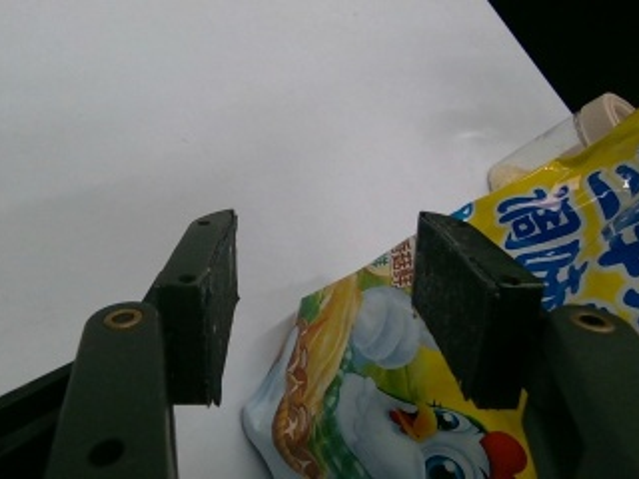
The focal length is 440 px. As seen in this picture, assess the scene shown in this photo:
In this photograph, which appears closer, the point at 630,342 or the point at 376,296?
the point at 630,342

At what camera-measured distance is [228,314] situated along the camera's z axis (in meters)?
0.094

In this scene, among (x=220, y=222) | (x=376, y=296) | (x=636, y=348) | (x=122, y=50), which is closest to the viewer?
(x=636, y=348)

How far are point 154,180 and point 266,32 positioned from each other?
0.511 feet

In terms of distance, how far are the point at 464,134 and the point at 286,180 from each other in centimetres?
20.9

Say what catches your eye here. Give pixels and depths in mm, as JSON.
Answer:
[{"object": "pouch", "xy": [582, 228], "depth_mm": 124}]

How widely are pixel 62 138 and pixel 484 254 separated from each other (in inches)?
7.13

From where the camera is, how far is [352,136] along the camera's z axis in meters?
0.300

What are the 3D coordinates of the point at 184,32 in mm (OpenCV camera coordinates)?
(-81, -124, 254)

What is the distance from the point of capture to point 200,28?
0.862 ft

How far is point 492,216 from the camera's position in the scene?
0.146m

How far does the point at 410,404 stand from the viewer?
12.5 cm

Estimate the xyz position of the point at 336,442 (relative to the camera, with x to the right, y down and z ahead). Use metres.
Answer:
(0.005, 0.064, 0.138)

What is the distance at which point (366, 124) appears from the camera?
315 mm

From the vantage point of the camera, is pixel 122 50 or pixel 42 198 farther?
pixel 122 50

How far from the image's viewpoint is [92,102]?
0.198 meters

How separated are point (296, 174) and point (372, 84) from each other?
0.132 metres

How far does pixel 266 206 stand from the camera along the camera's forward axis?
231mm
